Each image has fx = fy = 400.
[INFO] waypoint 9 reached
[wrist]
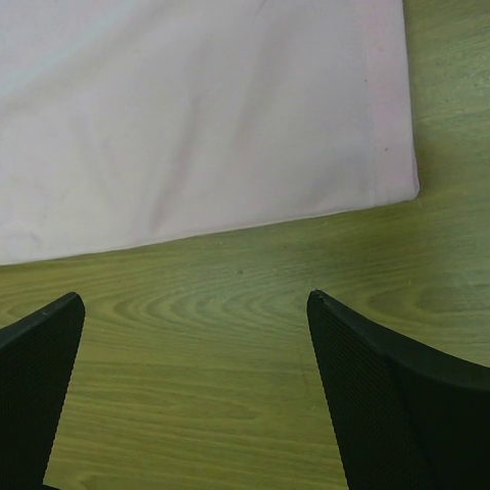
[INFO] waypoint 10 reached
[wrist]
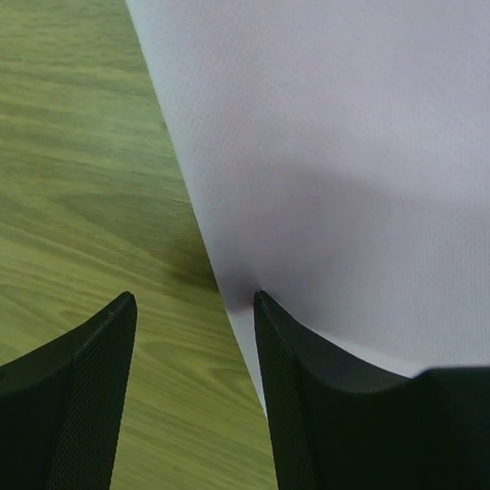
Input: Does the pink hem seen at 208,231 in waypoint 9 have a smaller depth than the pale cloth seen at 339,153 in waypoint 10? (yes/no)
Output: No.
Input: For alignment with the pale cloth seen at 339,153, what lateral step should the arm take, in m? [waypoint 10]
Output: Right by 0.044 meters.
